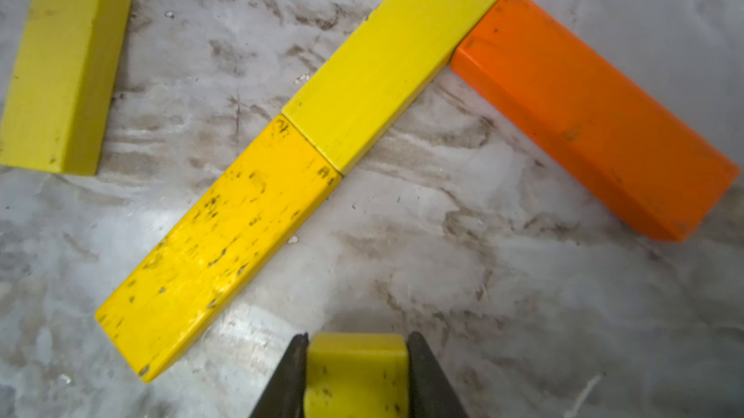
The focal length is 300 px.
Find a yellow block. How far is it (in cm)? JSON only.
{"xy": [52, 127], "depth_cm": 11.2}
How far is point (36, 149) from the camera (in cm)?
11.1
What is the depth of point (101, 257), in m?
0.119
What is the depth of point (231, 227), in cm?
10.2
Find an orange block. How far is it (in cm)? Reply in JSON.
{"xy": [649, 166], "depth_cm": 9.5}
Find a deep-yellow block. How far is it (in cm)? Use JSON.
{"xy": [399, 48], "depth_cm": 10.4}
